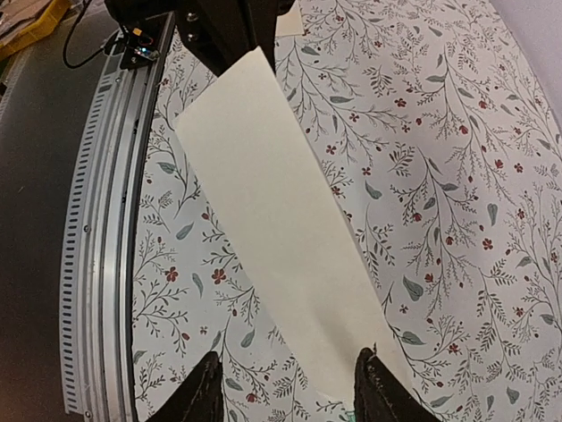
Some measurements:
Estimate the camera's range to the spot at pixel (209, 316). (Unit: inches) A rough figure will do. 14 in
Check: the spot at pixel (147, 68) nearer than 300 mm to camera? No
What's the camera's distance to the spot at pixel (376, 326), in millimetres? 125 mm
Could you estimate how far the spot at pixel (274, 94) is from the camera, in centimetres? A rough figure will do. 11 cm
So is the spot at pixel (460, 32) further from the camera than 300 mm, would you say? Yes
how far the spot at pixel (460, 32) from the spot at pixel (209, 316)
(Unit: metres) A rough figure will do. 0.64 m
